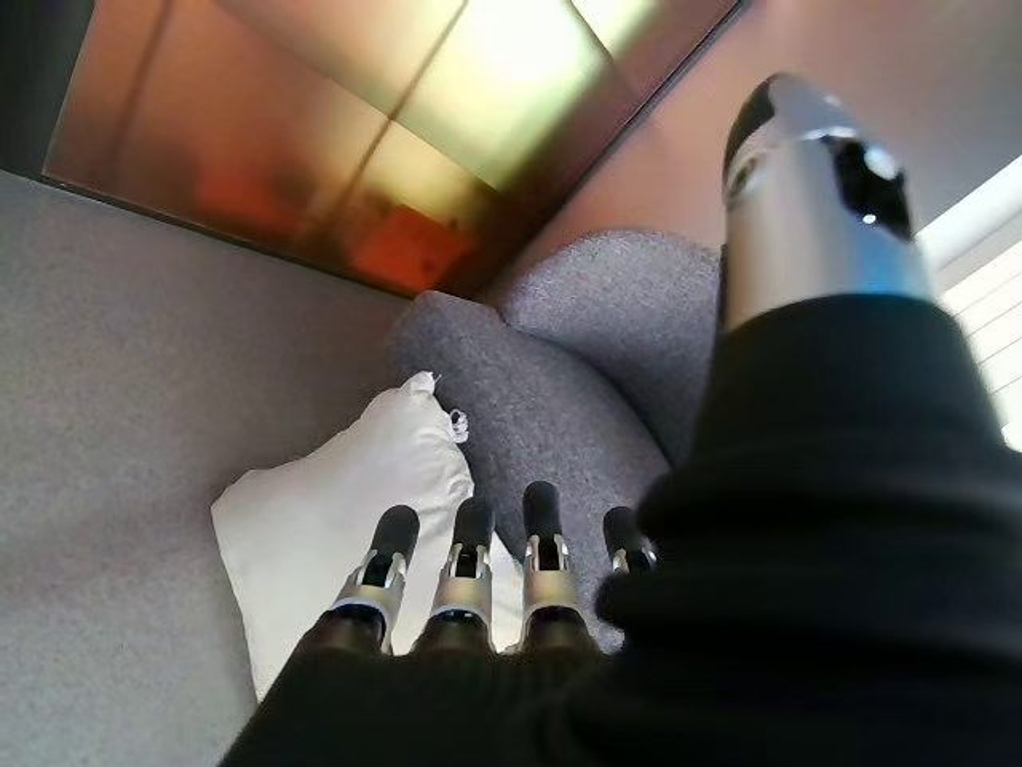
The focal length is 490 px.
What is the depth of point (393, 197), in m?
1.33
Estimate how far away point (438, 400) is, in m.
0.81
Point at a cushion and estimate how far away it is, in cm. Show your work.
Location: (296, 523)
Endpoints: (228, 570), (471, 493)
Apparent size = sqrt((471 - 228)^2 + (570 - 493)^2) = 255 px
Physical size: about 35.0 cm
Distance = focal length * physical size / apparent size = 490 * 35.0 / 255 = 67.3 cm
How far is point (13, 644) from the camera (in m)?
0.53
